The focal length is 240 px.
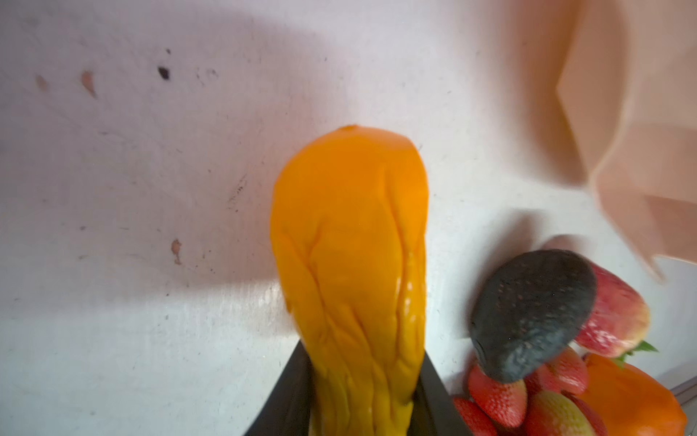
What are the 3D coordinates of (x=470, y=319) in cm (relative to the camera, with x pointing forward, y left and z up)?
(18.0, -8.9, -7.2)

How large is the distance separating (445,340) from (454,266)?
55 mm

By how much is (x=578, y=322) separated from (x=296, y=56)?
20.0 cm

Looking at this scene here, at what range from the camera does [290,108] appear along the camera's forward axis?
0.348ft

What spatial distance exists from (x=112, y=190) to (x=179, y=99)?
1.60 inches

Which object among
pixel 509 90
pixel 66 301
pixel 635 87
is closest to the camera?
pixel 635 87

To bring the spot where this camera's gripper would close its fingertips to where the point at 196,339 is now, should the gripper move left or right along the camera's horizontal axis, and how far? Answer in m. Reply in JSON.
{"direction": "left", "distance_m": 0.072}

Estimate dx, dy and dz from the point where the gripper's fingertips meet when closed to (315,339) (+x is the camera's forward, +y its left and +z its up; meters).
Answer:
(-0.027, 0.009, 0.018)

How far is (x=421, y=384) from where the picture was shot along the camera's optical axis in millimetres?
69

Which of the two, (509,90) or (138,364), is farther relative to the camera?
(509,90)

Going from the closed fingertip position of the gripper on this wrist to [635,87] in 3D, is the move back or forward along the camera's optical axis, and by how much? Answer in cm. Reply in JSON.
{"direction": "back", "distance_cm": 1.9}

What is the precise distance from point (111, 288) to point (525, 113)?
0.223 m

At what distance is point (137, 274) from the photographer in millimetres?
101

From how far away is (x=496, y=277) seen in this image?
0.162 m

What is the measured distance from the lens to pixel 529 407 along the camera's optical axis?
0.165m

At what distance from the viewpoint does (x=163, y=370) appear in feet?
0.371

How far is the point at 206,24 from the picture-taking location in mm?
91

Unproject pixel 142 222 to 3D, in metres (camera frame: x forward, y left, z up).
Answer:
(0.098, 0.083, -0.003)

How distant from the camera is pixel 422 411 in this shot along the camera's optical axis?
2.57 inches

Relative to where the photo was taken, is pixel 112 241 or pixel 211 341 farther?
pixel 211 341

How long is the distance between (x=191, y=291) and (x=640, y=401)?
0.350 m

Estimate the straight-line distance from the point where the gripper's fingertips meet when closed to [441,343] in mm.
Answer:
111

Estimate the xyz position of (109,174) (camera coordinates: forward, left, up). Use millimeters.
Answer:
(91, 90, 14)

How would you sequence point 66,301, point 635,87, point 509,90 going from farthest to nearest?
point 509,90
point 66,301
point 635,87

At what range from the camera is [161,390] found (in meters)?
0.115
